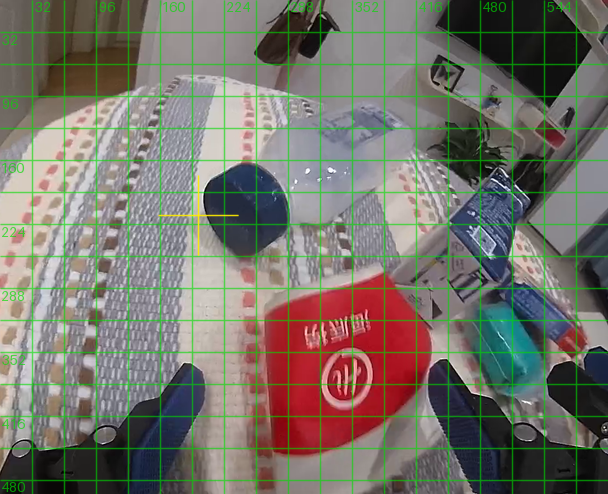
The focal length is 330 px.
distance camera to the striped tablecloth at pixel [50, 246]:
12.1 cm
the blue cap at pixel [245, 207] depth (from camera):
13.4 cm
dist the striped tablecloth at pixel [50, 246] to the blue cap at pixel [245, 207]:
9.7 cm
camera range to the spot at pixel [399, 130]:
20.5 cm
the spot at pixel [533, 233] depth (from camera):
216.8 cm
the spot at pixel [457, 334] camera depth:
17.5 cm
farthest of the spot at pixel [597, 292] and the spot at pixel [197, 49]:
The spot at pixel [597, 292]
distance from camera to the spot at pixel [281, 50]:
113.0 cm
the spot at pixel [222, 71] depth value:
145.0 cm
